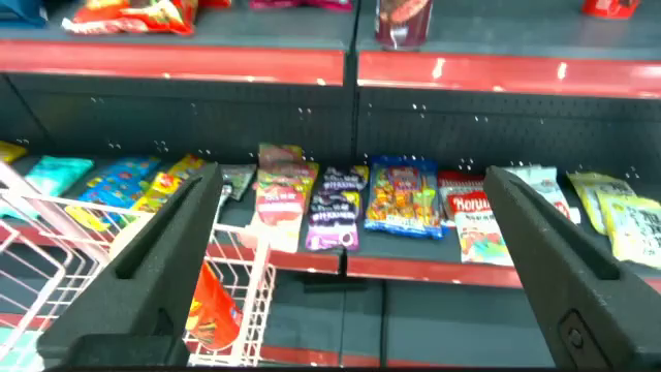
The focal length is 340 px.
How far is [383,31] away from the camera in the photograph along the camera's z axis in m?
0.404

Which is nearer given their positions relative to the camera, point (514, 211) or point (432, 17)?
point (514, 211)

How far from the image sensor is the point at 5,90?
2.704 ft

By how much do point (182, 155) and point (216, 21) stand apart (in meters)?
0.503

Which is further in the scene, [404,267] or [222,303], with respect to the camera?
[404,267]

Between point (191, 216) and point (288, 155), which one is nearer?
point (191, 216)

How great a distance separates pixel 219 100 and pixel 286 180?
24.4 centimetres

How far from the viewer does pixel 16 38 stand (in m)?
0.444

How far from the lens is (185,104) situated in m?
0.803

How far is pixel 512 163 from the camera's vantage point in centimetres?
83.8

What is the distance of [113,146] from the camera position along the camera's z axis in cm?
90.8

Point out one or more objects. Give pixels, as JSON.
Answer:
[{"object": "pink cart", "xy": [243, 279]}]

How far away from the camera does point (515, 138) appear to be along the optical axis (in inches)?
31.14

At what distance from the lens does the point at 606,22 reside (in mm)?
466

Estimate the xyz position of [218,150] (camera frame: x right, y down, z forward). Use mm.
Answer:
(-300, -106, 889)

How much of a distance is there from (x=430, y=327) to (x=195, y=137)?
0.825 metres

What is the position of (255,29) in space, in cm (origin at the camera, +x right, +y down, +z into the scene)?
(-10.4, -21.8, 45.5)

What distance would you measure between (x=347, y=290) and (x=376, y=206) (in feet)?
1.346
